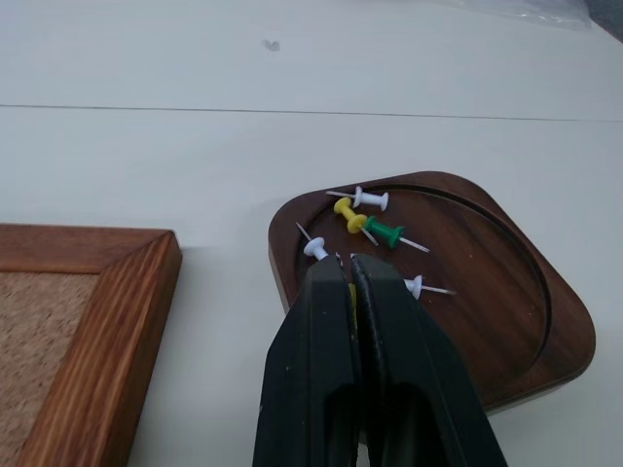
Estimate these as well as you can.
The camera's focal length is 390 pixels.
distance camera the dark brown tray seen at (506, 320)
Give it in cm. Round it. Just the number. -> 14
What depth does the camera see pixel (284, 244) at? Give it in cm. Round it. Just the number. -> 15
Now determine: pixel (329, 223) or pixel (439, 331), which is farther from the camera? -> pixel (329, 223)
Pixel (435, 177) — depth? Give it in cm. Round it. Just the number. -> 19
